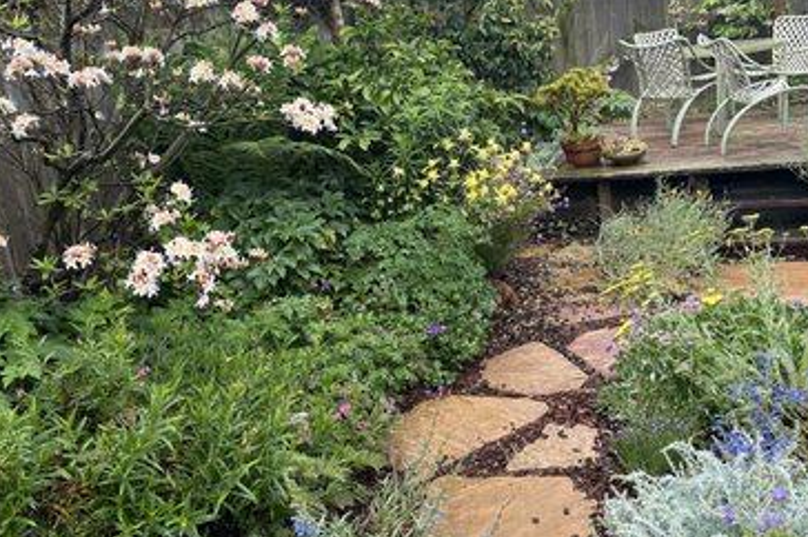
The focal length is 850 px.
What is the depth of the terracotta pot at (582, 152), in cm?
521.1
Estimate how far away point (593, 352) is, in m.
3.355
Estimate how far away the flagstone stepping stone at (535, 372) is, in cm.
324.4
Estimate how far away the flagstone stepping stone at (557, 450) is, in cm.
265.2
